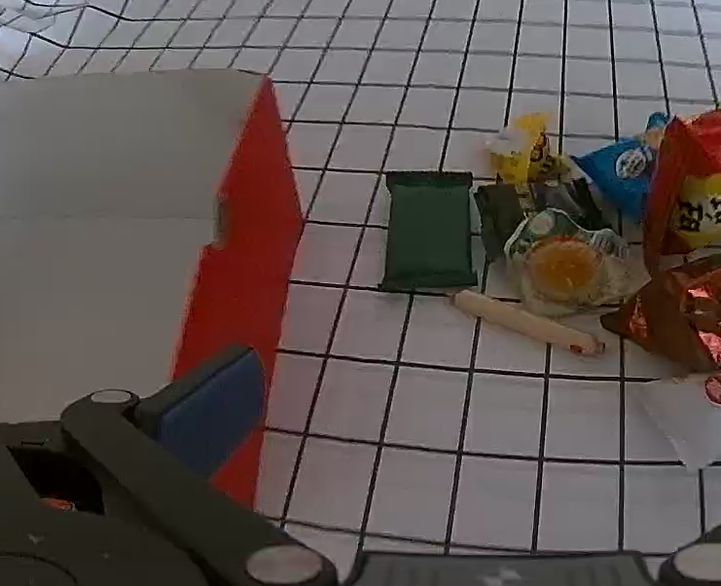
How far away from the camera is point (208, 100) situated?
385 mm

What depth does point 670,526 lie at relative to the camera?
0.293m

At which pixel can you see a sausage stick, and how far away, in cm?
(527, 321), 36.5 cm

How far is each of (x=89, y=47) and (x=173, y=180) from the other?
0.277 m

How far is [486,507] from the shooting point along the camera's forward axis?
0.317m

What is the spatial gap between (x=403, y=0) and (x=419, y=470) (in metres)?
0.424

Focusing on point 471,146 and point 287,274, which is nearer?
point 287,274

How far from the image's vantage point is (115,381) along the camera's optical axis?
0.379m

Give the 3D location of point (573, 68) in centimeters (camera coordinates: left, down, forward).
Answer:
(-15.6, -16.6, 50.5)

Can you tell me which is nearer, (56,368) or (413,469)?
(413,469)

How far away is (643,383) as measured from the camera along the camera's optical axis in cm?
34.0

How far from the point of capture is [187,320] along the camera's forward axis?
0.272m

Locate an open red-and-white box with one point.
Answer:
(51, 219)

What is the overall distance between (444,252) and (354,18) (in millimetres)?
281

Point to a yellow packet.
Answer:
[529, 146]

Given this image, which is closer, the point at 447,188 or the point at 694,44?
the point at 447,188

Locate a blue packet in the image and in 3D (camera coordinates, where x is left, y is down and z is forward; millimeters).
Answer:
(625, 165), at (-149, -71, 389)

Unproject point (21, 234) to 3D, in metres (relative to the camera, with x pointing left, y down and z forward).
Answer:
(0.235, -0.032, 0.463)

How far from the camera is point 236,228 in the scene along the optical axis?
1.074 feet

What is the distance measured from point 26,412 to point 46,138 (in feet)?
0.546

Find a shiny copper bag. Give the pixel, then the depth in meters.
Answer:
(712, 311), 0.285 meters

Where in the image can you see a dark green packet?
(427, 231)

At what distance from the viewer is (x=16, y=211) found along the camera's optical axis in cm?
46.9
